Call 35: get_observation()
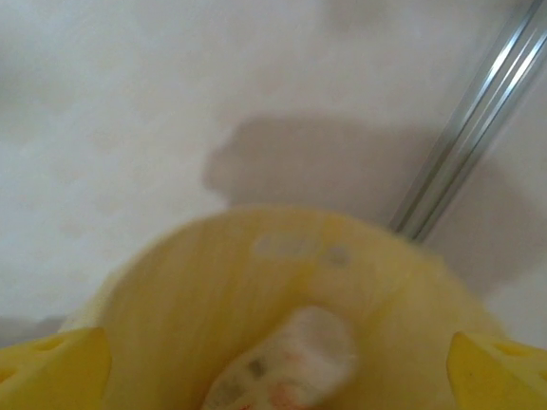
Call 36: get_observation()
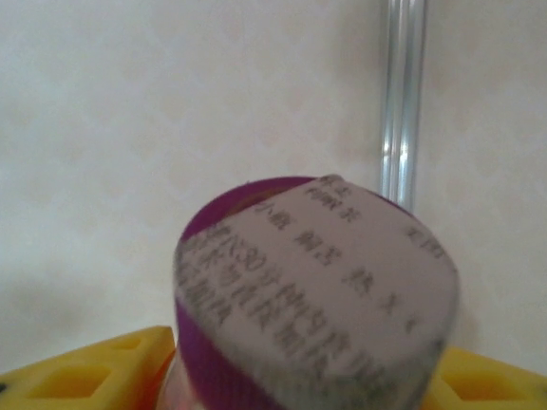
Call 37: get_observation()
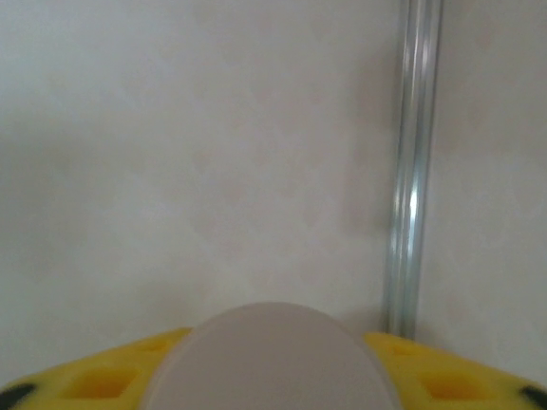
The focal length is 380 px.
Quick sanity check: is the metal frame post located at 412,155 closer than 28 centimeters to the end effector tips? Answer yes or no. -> no
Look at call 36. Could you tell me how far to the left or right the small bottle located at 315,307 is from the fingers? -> 0.5 centimeters right
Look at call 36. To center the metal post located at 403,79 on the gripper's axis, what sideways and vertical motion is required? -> 13.6 centimeters right, then 2.7 centimeters up
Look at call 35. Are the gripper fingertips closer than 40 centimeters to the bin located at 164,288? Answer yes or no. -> yes
